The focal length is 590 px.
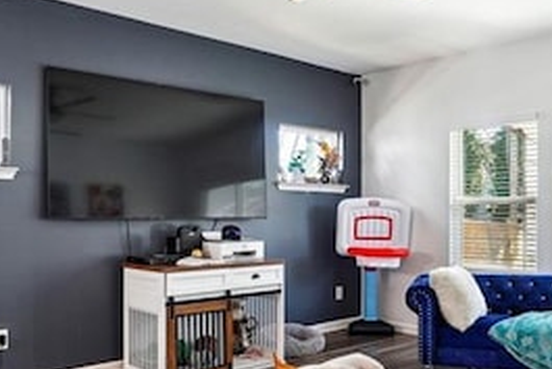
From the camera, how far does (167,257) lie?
4474mm

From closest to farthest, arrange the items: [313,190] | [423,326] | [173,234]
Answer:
[423,326]
[173,234]
[313,190]

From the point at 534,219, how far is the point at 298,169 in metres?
2.25

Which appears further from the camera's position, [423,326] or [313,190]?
[313,190]

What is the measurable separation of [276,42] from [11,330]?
10.1 ft

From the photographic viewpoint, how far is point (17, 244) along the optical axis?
4.12 m

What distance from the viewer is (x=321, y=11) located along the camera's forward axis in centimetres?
440

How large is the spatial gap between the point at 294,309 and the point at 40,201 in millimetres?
2532

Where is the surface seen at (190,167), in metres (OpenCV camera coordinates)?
(-0.67, -0.12, 4.87)

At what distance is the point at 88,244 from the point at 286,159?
2054 mm

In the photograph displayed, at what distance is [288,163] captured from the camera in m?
5.70

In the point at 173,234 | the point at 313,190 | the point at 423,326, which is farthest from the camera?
the point at 313,190

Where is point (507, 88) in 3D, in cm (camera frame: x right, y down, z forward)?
(208, -85, 509)

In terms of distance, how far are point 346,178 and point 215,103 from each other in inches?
70.8

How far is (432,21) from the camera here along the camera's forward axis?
4562 millimetres

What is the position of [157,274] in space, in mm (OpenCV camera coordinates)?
(-802, 631, 4133)

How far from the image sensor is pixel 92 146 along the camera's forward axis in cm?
440

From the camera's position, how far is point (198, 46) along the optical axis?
16.7ft

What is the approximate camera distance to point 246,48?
5415mm

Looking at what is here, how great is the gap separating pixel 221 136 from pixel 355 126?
1831mm

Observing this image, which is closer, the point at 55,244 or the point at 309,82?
the point at 55,244

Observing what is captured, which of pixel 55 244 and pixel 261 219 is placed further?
pixel 261 219

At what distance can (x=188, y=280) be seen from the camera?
4211 millimetres
